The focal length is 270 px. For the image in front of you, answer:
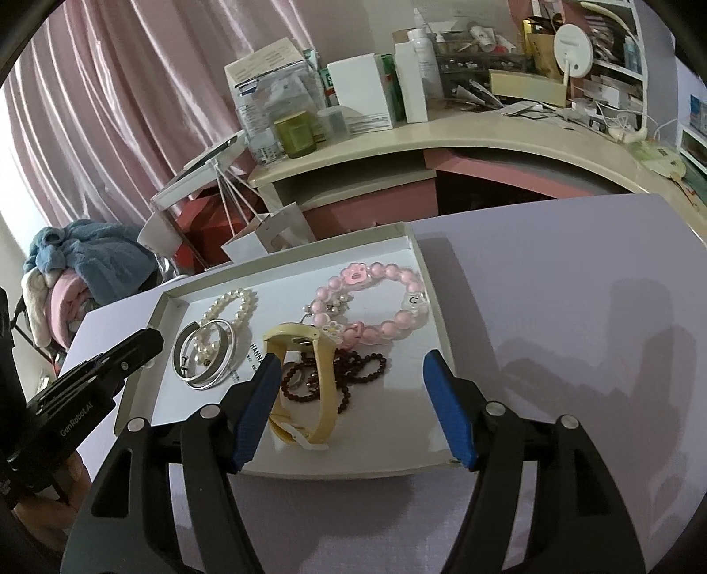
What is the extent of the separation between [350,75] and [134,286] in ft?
3.41

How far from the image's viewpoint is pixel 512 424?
0.06 metres

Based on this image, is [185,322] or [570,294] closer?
[570,294]

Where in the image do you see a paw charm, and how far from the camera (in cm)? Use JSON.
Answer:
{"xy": [356, 274], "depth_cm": 22.8}

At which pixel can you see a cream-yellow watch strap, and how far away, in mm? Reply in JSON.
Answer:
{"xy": [304, 384], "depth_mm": 180}

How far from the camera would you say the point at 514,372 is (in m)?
0.14

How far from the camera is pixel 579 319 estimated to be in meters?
0.15

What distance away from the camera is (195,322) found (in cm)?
24.0

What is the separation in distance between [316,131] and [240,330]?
1.626 feet

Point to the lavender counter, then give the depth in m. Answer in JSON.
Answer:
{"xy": [574, 309], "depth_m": 0.155}

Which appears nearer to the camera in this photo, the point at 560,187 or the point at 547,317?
the point at 547,317

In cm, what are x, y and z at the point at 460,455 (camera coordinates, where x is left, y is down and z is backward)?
(-3.3, 5.1, -6.7)

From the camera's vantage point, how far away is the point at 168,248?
0.55 metres

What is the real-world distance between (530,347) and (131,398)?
358mm

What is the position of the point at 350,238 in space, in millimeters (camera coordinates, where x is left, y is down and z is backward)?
(3, -44, -244)

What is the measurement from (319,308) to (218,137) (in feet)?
2.79

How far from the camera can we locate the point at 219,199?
0.67m

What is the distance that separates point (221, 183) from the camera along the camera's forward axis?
497 mm

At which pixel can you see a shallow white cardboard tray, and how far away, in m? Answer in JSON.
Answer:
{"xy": [405, 383], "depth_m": 0.165}

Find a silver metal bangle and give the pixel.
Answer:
(208, 357)

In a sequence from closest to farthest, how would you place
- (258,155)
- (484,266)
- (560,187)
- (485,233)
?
(484,266), (485,233), (560,187), (258,155)

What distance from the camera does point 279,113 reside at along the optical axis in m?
0.51
